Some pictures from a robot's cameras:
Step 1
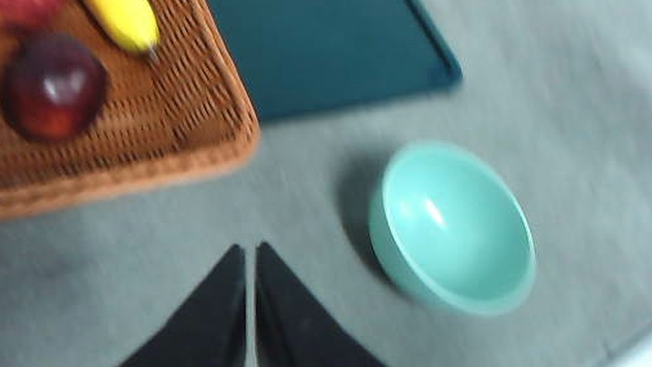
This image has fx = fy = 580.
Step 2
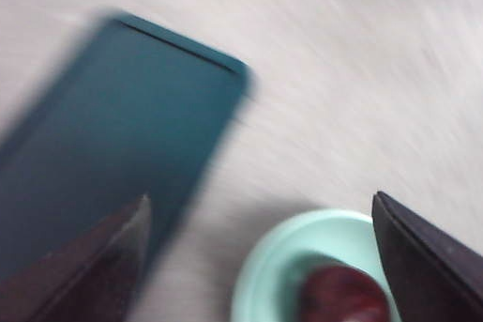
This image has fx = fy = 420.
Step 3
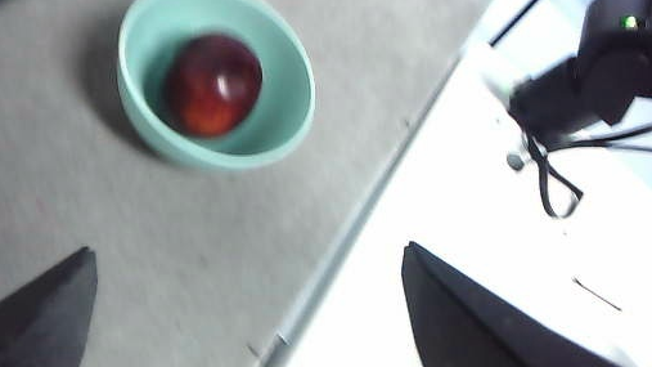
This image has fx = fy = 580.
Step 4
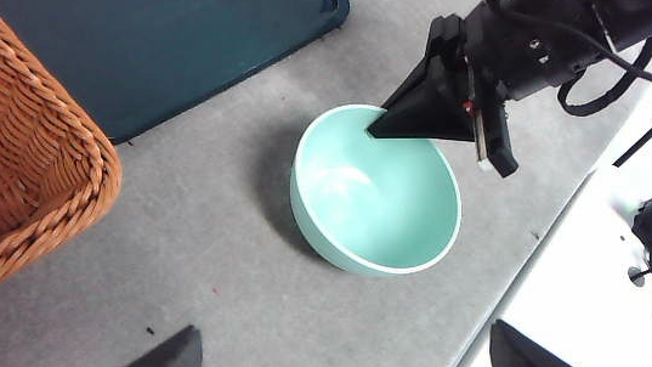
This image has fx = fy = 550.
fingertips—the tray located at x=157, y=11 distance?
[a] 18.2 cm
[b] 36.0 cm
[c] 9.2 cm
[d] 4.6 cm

b

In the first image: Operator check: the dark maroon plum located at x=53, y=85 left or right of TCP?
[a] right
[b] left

b

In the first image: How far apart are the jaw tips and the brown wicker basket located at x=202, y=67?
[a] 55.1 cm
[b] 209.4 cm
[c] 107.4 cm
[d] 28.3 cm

d

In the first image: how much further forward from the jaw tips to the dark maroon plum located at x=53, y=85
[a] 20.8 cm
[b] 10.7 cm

a

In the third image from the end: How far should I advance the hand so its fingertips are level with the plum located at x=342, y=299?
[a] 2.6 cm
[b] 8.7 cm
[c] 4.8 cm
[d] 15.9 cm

b

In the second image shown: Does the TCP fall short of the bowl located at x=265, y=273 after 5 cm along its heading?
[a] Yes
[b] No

a

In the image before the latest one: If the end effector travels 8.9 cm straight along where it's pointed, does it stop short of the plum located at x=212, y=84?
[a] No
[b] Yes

b

